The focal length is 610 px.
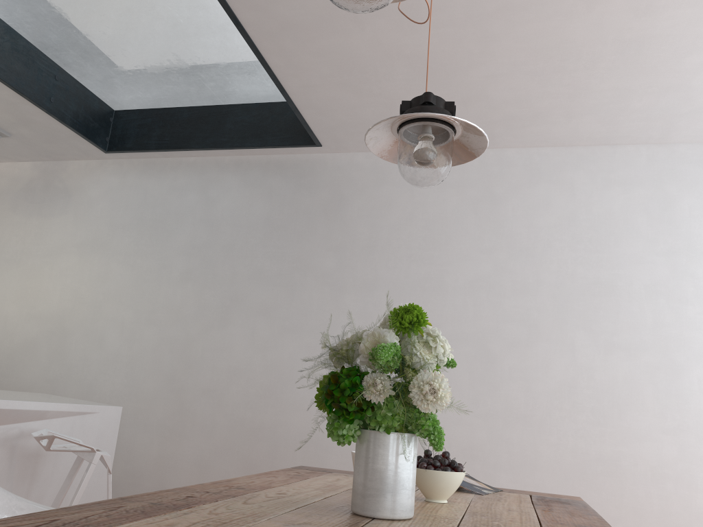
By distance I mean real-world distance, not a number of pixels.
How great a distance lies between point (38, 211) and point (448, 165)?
3.50 m

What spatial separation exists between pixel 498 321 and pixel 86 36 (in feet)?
8.94

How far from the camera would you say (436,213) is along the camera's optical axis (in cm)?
354

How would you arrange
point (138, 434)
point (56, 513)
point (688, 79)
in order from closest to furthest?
point (56, 513) < point (688, 79) < point (138, 434)

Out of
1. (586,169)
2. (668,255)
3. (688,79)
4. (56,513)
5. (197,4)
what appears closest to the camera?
(56,513)

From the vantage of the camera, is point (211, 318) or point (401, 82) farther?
point (211, 318)

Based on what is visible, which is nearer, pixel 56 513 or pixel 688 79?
pixel 56 513

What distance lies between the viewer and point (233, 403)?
11.6ft

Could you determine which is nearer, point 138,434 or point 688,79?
point 688,79

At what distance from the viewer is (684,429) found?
2.95 metres

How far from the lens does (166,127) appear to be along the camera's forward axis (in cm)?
401

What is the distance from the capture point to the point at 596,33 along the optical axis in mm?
2467

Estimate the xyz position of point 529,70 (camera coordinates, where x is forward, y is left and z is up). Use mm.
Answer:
(2754, -806, 874)

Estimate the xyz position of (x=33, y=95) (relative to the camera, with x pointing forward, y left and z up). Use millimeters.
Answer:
(3456, 1802, 953)

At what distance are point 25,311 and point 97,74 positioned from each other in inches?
64.8

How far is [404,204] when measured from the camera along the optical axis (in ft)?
11.8

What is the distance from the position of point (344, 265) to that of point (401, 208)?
0.48m

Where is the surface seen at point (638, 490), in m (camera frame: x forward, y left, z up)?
(2.93, -1.38, -1.10)

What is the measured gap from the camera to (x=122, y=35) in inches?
129

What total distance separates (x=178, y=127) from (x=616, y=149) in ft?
8.82

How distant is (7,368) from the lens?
3990 mm

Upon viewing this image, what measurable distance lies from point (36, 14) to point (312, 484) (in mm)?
2855

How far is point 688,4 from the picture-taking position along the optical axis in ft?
7.41
